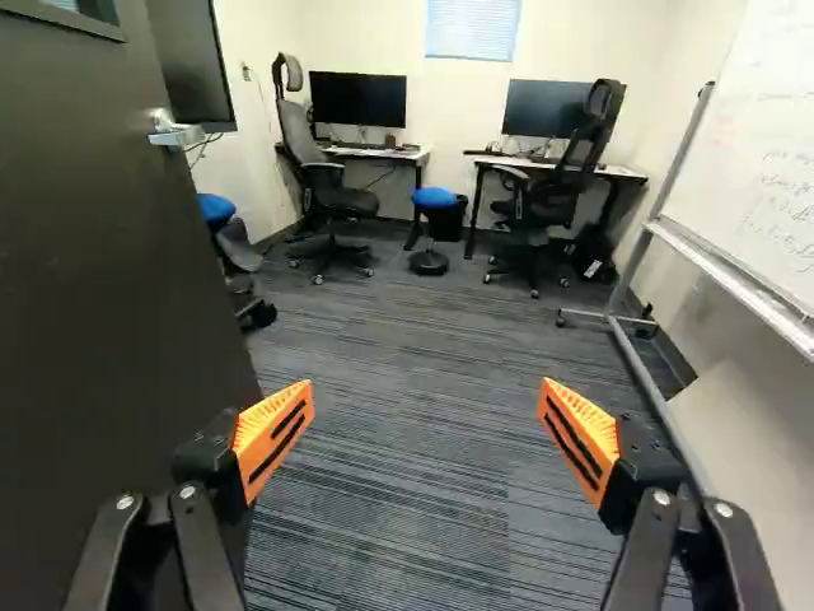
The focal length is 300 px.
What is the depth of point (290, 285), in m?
2.125
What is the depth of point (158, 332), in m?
0.571
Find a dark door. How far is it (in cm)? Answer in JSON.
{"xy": [102, 292], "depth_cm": 44.3}
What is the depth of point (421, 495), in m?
1.021
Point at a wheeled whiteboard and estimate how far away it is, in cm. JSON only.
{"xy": [751, 153], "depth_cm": 96.7}
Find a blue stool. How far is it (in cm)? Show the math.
Position in the image: (433, 201)
Endpoints: (434, 273), (438, 187)
Size in the image = sqrt((438 - 434)**2 + (273 - 187)**2) = 86 px
True size ~ 60.9 cm
Distance from the camera = focal length * true size / size in the image = 300 * 60.9 / 86 = 212.4 cm
